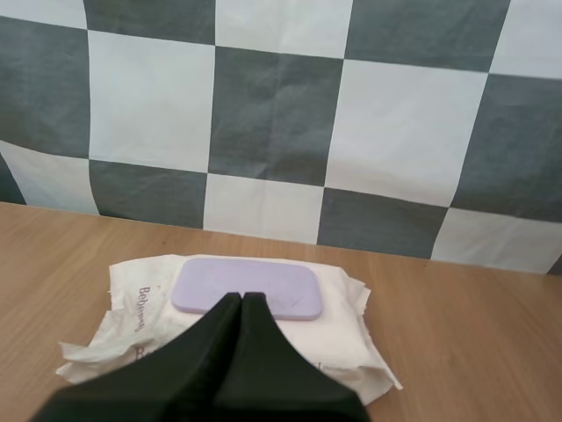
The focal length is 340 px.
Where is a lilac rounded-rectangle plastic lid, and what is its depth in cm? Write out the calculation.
Location: (290, 286)
Opposite edges: (176, 283), (320, 293)
Size in the image = sqrt((320 - 176)^2 + (293 - 283)^2) = 144 px
Actual size: about 10.9 cm
Depth = focal length * actual size / size in the image = 340 * 10.9 / 144 = 25.7 cm
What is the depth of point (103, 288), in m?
0.347
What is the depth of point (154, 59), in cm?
41.3
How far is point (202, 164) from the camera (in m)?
0.450
